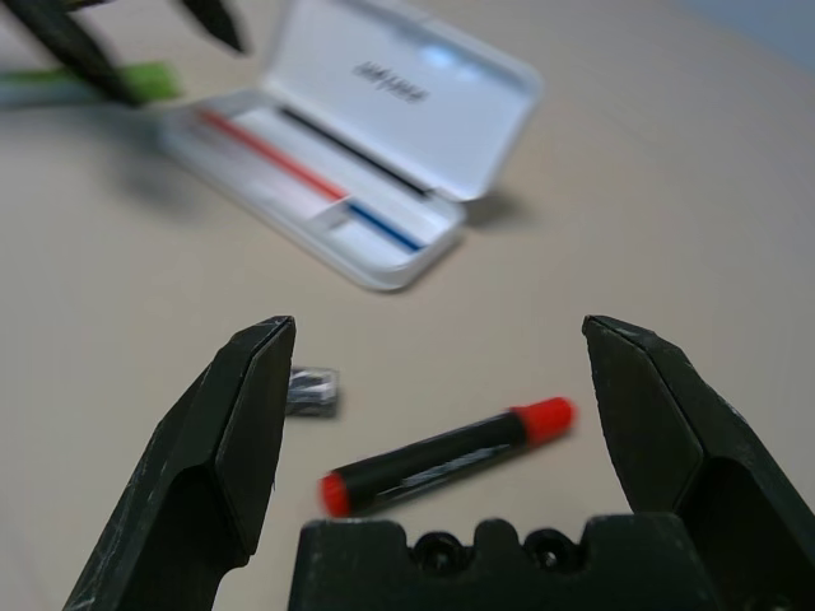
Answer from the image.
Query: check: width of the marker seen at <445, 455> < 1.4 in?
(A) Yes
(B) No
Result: (A) Yes
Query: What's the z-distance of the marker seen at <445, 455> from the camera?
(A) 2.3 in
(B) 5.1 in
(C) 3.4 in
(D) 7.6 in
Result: (D) 7.6 in
